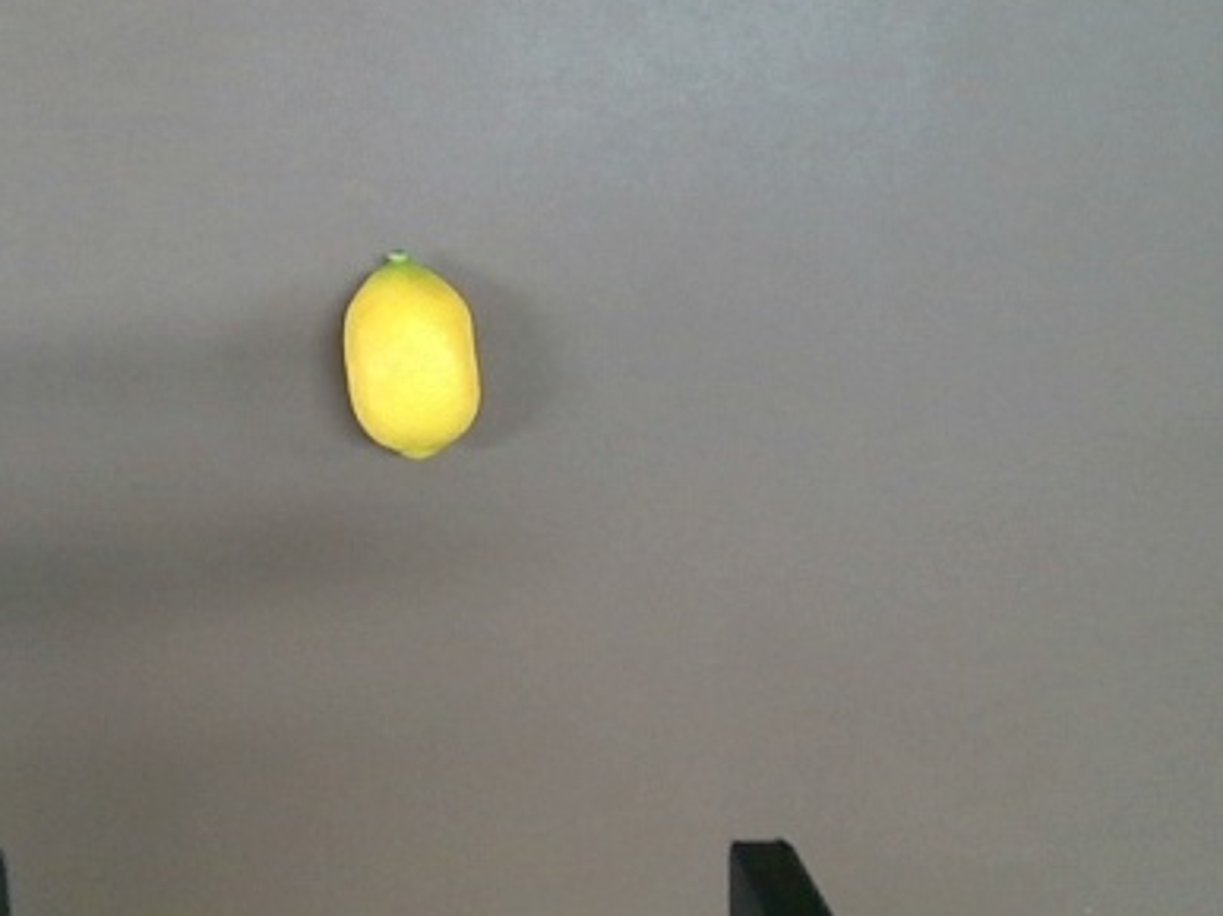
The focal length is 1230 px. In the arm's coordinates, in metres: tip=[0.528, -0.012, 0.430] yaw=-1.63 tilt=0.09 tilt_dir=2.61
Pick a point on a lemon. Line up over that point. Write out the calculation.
Lemon: at (415, 371)
Where the gripper would land: (456, 380)
Offset right in the picture ≈ -0.017 m
Offset up in the picture ≈ 0.004 m
Picture right, in the arm's axes = (cos(yaw), sin(yaw)) = (cos(-1.63), sin(-1.63)) = (-0.059, -0.998)
Picture up, in the arm's axes = (-sin(yaw), cos(yaw)) = (0.998, -0.059)
Move = offset right × picture right + offset up × picture up = -0.017 × (-0.059, -0.998) + 0.004 × (0.998, -0.059) = (0.005, 0.017) m
New position = tip + move = (0.528, -0.012) + (0.005, 0.017) = (0.533, 0.005) m
Length of the move = √(0.005² + 0.017²) = 0.018 m
Lined up before the move (within 0.02 m)? 0.018 < 0.02, so yes
